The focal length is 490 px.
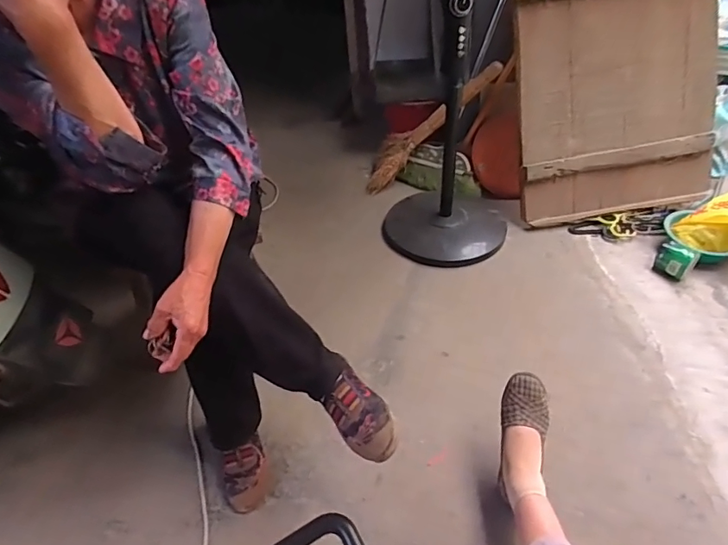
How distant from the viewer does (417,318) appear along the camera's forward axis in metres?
1.27

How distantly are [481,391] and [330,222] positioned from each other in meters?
0.82

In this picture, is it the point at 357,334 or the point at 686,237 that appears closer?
the point at 357,334

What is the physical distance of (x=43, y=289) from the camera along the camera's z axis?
0.90 metres

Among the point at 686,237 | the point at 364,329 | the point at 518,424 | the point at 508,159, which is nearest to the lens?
the point at 518,424

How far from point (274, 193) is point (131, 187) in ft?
3.54

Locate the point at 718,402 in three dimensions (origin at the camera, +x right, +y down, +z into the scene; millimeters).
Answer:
(760, 278, 1058)

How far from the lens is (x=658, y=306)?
1.24 metres

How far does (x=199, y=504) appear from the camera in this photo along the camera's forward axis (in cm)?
95.7

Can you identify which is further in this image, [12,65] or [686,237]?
[686,237]

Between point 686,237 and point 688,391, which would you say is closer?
point 688,391

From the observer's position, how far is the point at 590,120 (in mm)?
1453

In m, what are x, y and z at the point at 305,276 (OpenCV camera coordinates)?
(-0.176, 0.012, 1.453)

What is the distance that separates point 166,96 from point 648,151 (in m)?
1.39

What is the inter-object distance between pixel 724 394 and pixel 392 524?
0.79 m

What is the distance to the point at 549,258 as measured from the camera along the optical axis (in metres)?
1.38

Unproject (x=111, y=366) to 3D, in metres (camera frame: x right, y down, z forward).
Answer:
(-0.544, 0.204, 1.042)

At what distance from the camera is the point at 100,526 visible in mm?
926

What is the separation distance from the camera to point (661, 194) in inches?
60.69

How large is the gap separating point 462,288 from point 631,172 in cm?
67.8

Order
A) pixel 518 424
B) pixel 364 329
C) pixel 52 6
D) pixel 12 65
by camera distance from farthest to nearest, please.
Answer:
pixel 364 329, pixel 518 424, pixel 12 65, pixel 52 6

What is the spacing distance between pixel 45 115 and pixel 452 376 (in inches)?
36.46

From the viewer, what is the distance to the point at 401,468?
3.222 feet
